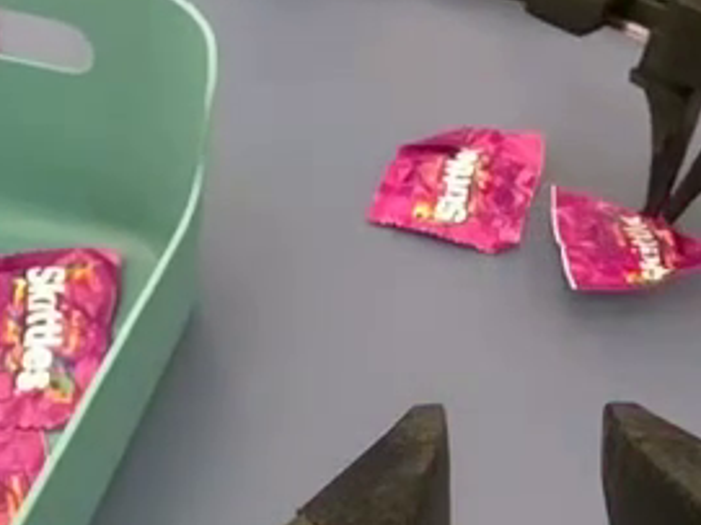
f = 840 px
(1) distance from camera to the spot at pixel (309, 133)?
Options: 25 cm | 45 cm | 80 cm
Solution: 45 cm
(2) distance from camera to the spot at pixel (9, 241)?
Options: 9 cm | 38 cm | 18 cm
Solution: 38 cm
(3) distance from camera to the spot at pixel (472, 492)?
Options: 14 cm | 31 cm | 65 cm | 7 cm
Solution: 31 cm
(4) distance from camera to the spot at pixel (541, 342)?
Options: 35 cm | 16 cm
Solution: 35 cm
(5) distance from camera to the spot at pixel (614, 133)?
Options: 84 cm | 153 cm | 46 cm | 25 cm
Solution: 46 cm
